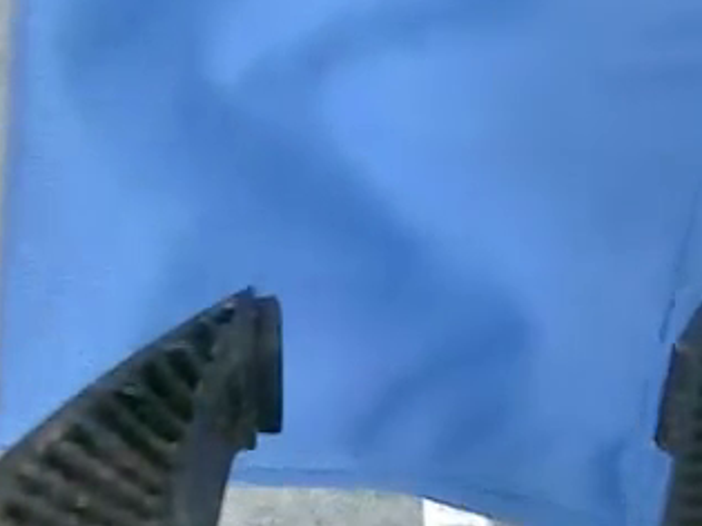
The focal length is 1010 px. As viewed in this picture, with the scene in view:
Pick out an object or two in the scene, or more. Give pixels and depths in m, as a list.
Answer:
- blue shirt (422, 90): 0.184 m

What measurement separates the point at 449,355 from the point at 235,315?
72 mm

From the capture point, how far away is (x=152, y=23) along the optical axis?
0.183 meters

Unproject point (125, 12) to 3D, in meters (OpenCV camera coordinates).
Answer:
(-0.041, -0.046, 0.182)

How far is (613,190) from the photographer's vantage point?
7.43 inches

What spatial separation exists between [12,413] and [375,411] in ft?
0.226

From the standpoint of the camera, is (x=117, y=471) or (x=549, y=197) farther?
(x=549, y=197)

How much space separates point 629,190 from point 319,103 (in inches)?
2.36

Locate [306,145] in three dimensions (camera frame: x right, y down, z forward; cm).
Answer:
(-0.8, -2.2, 18.7)

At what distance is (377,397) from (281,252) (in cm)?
3.3

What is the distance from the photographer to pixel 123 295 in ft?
0.612

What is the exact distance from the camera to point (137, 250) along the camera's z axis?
0.186m

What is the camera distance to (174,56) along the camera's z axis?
0.184 metres

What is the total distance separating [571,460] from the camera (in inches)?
7.90

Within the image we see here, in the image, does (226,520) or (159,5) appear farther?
(226,520)

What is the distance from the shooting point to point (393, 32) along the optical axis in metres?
0.183

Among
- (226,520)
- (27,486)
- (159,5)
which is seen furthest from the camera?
(226,520)

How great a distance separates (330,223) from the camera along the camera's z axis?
18.8cm
